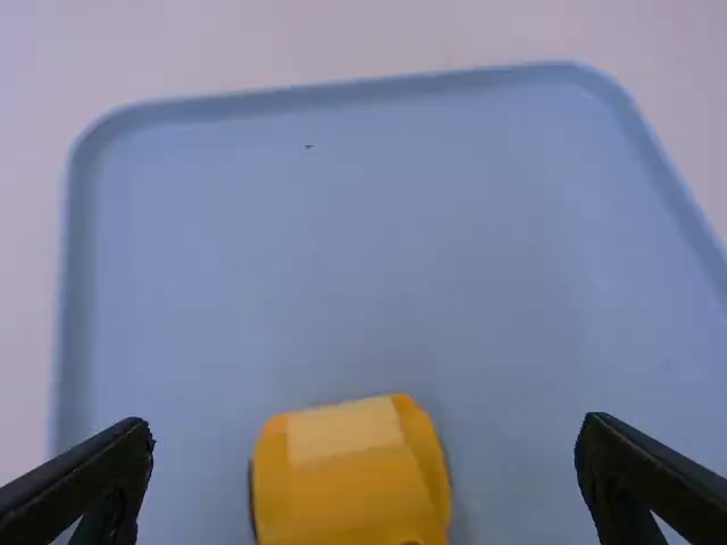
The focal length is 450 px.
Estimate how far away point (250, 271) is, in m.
0.189
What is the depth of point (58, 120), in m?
0.217
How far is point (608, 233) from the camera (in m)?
0.206
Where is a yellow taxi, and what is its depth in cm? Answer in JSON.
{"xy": [353, 488], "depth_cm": 12.7}
